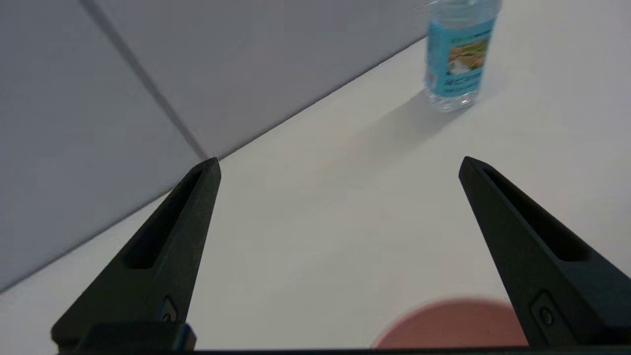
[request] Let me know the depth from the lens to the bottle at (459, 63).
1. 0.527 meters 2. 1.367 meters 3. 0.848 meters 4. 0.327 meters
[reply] 4
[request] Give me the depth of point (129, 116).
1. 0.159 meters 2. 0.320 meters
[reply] 2
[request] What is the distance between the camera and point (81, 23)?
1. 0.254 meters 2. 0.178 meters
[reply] 1
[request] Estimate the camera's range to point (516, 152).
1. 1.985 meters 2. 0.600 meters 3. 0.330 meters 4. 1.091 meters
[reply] 3
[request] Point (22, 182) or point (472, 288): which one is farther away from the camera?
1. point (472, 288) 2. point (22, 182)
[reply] 2
